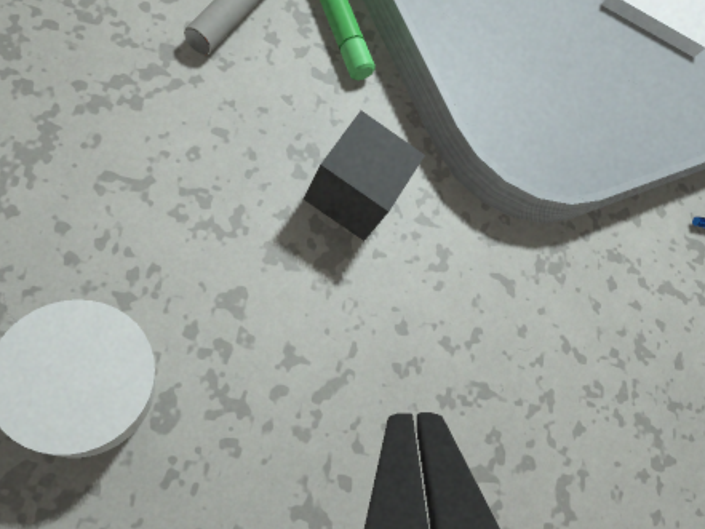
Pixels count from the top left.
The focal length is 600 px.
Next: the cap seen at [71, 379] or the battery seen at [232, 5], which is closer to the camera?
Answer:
The cap
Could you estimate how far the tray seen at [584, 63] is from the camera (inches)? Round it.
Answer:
10 in
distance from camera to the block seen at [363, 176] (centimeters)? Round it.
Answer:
18 cm
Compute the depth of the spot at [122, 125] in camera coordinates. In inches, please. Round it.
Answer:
7 in
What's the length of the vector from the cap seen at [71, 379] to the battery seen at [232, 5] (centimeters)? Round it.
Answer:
13 cm
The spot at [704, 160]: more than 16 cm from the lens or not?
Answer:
Yes
